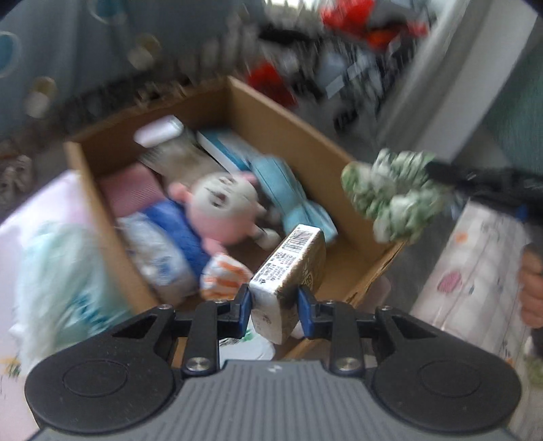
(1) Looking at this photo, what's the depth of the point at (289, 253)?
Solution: The distance from the camera to the point at (289, 253) is 14.7 cm.
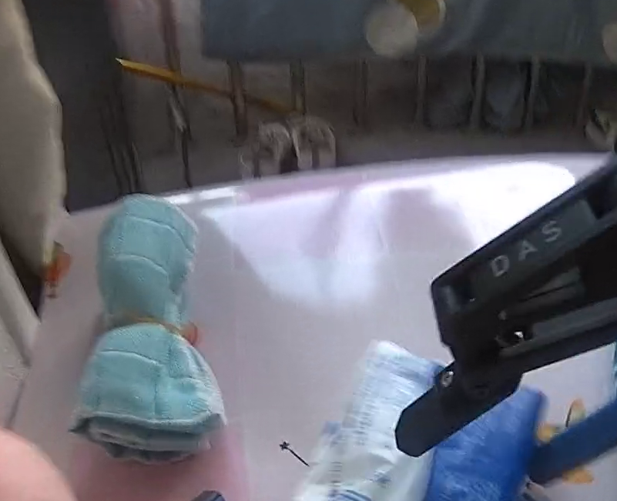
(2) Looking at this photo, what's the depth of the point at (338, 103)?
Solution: The distance from the camera to the point at (338, 103) is 147.7 cm.
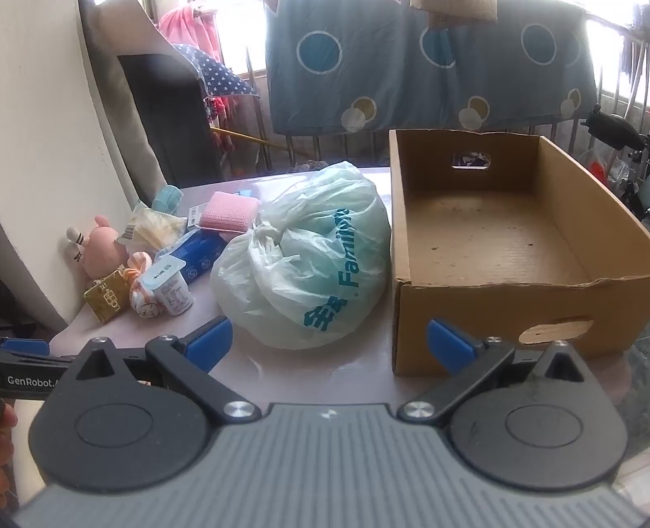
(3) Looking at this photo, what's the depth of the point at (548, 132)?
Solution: The distance from the camera to the point at (548, 132) is 125.2 cm.
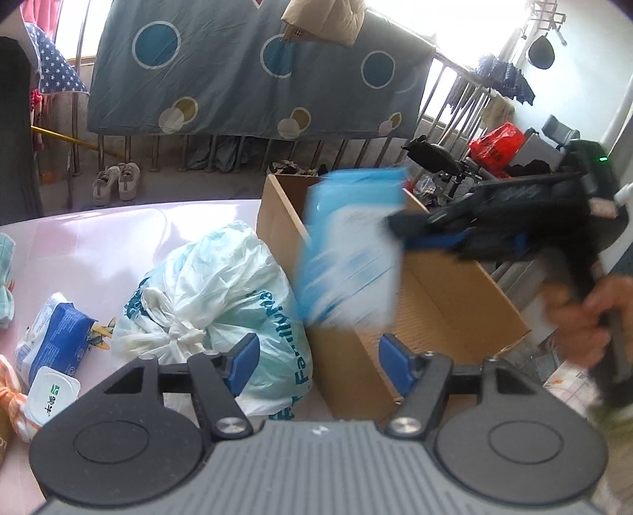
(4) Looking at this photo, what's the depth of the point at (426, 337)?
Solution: The distance from the camera to the point at (426, 337) is 44.5 cm.
